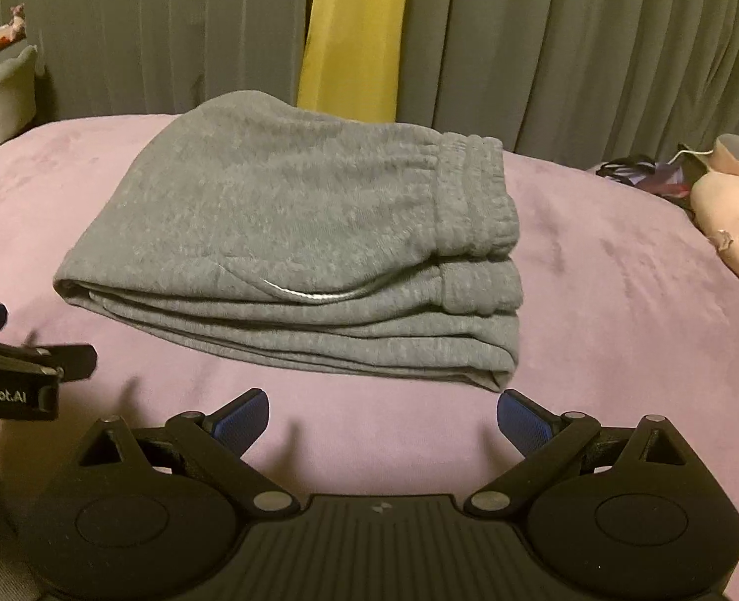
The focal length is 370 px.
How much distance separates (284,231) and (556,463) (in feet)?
0.687

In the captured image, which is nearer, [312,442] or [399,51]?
[312,442]

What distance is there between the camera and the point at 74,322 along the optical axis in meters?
0.223

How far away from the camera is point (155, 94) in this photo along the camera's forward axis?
1042mm

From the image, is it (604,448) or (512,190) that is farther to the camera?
(512,190)

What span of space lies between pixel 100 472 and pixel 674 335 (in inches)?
16.28

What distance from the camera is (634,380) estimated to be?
239 mm

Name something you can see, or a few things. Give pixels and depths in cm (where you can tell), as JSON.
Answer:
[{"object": "pants", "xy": [298, 248], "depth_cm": 22.6}, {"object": "plush toy", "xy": [734, 218]}, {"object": "curtains", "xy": [575, 59], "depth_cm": 84.6}, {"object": "yellow strip", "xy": [352, 39], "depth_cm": 88.9}]

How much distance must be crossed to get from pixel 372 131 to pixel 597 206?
310 mm

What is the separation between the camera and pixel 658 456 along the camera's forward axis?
6.5cm

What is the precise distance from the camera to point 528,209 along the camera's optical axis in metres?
0.368

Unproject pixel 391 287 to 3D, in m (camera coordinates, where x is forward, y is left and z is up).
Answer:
(0.223, -0.013, 0.008)

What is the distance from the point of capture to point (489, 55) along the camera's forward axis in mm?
894

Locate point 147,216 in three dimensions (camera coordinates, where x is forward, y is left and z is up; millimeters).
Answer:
(229, 160, 61)

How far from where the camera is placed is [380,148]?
296mm

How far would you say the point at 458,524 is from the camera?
51 mm

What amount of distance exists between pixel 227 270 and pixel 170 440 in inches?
5.53

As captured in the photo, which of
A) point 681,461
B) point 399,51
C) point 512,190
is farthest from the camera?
point 399,51
